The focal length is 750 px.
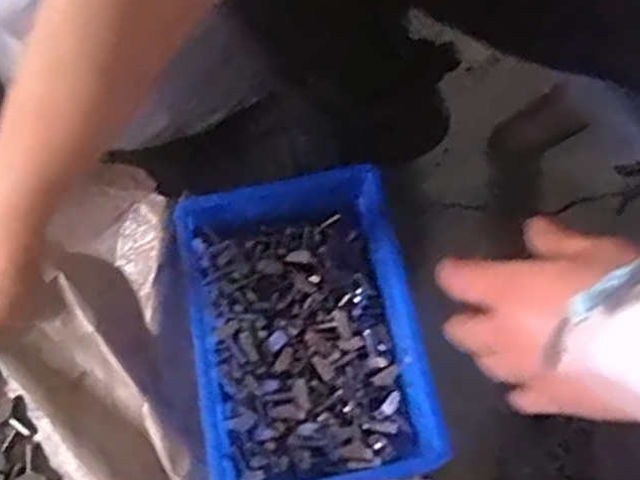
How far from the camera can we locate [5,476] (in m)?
0.58

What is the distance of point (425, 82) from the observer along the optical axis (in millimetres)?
653

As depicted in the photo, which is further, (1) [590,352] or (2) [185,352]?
(2) [185,352]

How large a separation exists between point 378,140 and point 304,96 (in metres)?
0.08

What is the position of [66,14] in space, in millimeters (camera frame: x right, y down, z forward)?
(-107, -96, 306)

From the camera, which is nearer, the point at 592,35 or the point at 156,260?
the point at 592,35

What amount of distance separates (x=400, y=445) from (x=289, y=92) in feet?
1.06

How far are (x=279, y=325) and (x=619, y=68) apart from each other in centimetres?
30.6

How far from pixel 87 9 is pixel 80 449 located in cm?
39.9

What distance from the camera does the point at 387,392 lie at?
62.2 cm

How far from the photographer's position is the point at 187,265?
2.094ft

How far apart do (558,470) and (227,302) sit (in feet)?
0.96

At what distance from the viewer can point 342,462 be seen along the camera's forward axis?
1.957ft

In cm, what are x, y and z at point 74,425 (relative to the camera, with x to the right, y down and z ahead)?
(-20.3, 15.3, 59.4)

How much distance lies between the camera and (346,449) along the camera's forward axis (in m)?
0.60

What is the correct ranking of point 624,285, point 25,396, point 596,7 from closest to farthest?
point 624,285 → point 596,7 → point 25,396

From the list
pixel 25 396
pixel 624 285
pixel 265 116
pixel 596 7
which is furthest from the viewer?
pixel 265 116

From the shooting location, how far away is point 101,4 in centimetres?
30.5

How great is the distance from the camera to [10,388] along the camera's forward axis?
60.6cm

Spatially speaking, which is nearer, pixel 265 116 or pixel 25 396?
pixel 25 396

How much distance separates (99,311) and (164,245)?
0.269 feet

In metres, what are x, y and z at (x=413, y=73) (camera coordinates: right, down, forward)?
(0.075, -0.139, 0.650)

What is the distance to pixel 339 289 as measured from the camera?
0.65m
